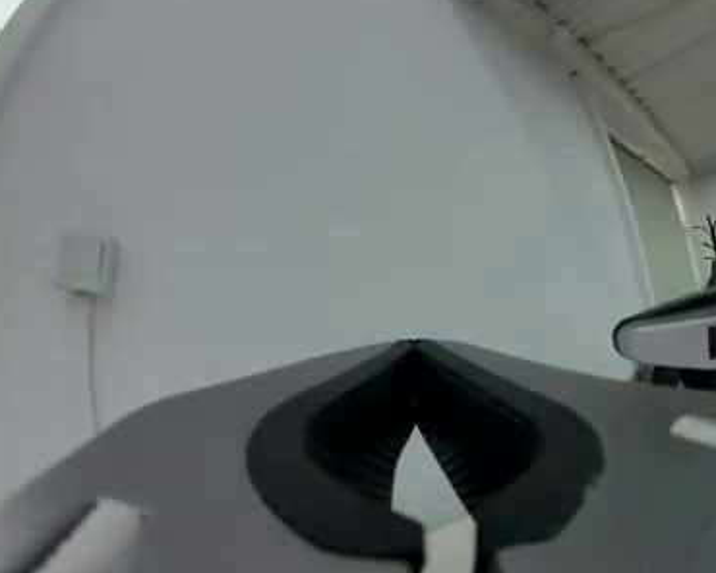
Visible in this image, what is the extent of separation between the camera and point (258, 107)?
1.550 feet

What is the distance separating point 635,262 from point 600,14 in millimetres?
1452

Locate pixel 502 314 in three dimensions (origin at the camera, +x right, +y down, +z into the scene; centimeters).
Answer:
(33.9, 8.1, 66.0)

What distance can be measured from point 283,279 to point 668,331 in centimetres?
47.8

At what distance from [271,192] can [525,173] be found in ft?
2.453

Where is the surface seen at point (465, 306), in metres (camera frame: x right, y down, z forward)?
(0.230, 0.051, 0.619)

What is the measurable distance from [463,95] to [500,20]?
2.396 ft

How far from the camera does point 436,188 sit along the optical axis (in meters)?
0.617

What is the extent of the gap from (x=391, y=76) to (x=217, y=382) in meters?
0.727

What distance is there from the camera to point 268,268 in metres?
0.478

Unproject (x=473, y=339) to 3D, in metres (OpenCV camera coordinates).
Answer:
(0.243, 0.124, 0.617)

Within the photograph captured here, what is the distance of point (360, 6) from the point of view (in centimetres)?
56.7

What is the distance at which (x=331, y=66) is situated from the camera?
530 mm

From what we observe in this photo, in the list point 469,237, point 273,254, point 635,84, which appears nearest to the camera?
point 273,254

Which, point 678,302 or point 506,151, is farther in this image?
point 506,151

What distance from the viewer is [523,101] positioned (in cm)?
81.8

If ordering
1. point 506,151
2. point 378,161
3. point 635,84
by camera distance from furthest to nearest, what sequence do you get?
point 635,84 > point 506,151 > point 378,161

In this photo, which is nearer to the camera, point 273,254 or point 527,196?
point 273,254

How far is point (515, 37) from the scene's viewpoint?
0.881 m

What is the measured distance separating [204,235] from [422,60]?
70.9 cm

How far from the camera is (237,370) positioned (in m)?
0.452

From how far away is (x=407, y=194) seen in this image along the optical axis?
0.584 m

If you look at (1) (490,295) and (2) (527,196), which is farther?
(2) (527,196)
